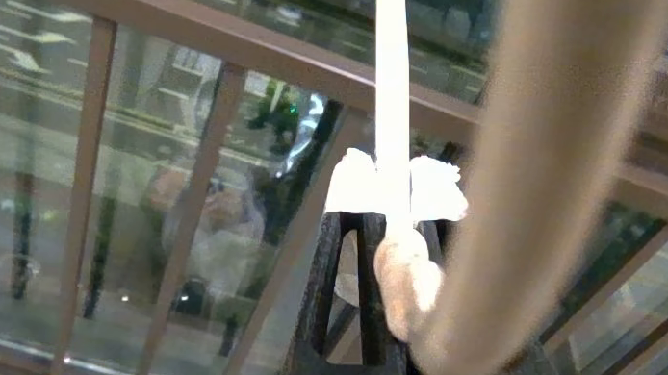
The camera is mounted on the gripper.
Find the real distance, not the image one, between the spot at (193, 211) and the spot at (632, 234).
(A) 52.6 cm (B) 25.3 cm
Answer:
(A) 52.6 cm
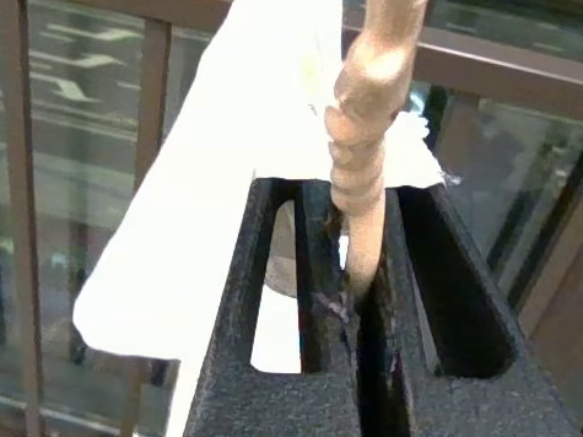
Find the real distance, not the image one, between the spot at (42, 96) and the spot at (571, 285).
(A) 53.2 cm (B) 115.2 cm
Answer:
(A) 53.2 cm
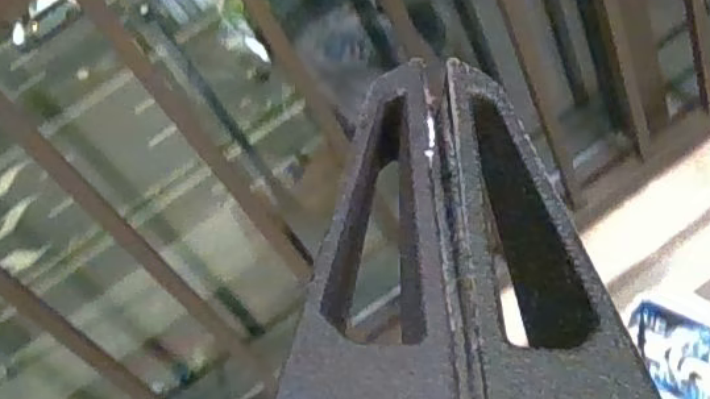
Find the real distance, not the image one, between the spot at (618, 212) and the spot at (45, 245).
(A) 135.9 cm (B) 83.2 cm (C) 221.8 cm (D) 51.0 cm
Answer:
(B) 83.2 cm
